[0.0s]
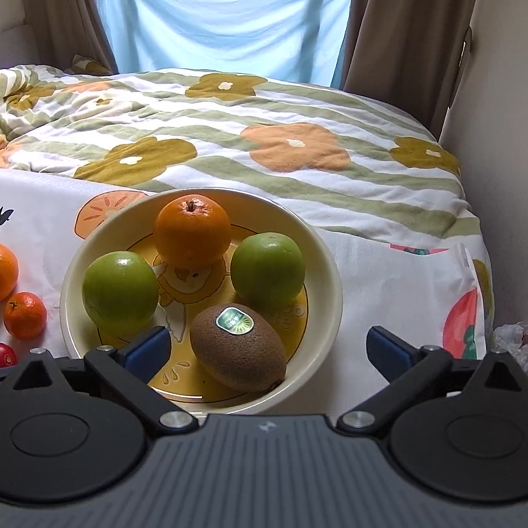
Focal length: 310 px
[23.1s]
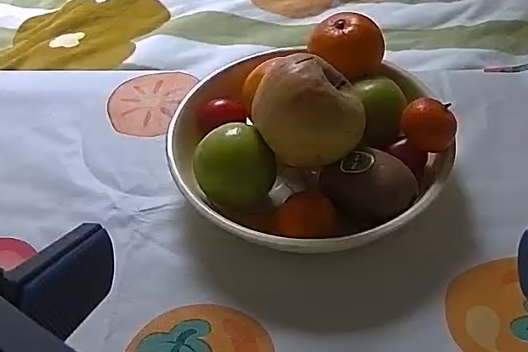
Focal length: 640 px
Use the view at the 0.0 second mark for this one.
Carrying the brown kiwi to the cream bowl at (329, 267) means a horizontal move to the right in the frame.
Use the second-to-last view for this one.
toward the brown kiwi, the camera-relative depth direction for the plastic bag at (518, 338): closer
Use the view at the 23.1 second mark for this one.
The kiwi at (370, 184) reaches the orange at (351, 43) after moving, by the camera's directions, 0.3 in to the left, 3.7 in up and 2.8 in forward.
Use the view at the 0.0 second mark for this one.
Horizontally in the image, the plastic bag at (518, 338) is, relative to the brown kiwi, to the right.
